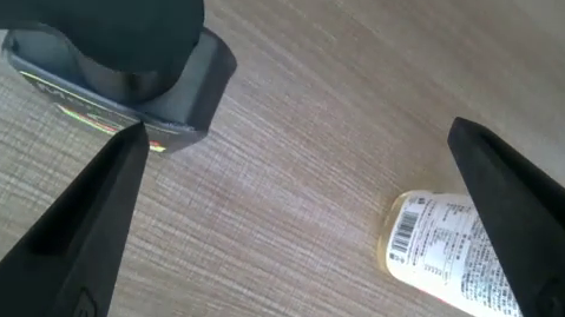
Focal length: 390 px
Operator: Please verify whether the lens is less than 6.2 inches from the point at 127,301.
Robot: no
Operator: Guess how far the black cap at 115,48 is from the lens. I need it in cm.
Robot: 8.0 centimeters
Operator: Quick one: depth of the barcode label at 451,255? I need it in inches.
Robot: 8.1 inches
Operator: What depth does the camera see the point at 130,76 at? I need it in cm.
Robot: 8.3 centimeters
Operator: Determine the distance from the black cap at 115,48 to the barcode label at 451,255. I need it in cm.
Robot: 19.2 centimeters
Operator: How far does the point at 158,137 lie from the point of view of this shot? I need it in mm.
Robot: 129 millimeters
